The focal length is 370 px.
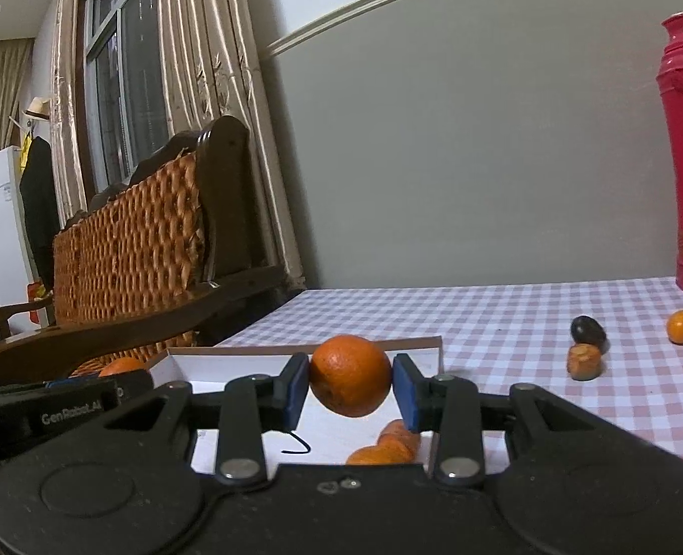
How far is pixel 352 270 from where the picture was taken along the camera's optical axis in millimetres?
746

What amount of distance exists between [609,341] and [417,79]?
1.624 ft

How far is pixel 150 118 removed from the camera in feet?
4.043

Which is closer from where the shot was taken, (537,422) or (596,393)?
(537,422)

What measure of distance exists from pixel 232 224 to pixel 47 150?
6.193ft

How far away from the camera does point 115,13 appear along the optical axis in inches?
48.41

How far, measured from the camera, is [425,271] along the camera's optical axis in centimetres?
65.4

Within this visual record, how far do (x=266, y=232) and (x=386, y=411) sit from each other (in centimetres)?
55.2

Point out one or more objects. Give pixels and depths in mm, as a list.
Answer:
- dark fruit (587,329): 287 mm
- checkered table (611,384): 239 mm

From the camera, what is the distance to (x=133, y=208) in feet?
2.824

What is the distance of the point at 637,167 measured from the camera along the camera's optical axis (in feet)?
1.306

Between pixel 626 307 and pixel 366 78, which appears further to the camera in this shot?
pixel 366 78

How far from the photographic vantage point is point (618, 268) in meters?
0.454

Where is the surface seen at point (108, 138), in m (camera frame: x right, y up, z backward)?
(-1.273, 0.745, -1.646)

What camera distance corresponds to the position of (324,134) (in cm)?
69.3

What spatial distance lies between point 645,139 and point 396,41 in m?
0.443

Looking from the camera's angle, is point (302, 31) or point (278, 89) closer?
point (302, 31)

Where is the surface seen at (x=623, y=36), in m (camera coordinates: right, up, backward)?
(0.413, 0.354, -0.342)
